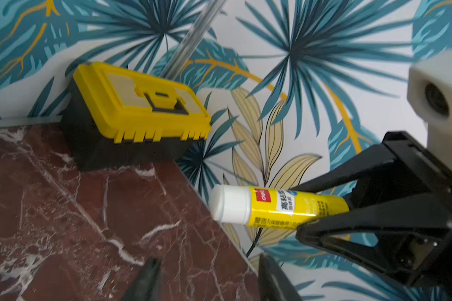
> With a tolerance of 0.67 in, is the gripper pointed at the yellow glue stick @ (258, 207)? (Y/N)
N.
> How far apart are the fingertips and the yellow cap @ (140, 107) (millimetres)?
440 mm away.
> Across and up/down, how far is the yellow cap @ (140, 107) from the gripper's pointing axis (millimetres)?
The in-plane displacement from the gripper axis to the yellow cap @ (140, 107) amounts to 143 mm to the left and 96 mm down.
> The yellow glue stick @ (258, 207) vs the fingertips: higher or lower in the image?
The yellow glue stick @ (258, 207) is higher in the image.
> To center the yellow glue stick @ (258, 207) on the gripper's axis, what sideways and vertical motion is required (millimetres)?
Move the gripper 32 mm to the right and 23 mm down.
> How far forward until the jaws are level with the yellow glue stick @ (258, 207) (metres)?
About 0.055 m along the axis.
